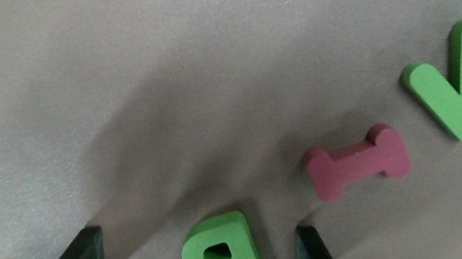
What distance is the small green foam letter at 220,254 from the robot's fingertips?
roughly 2.0 centimetres
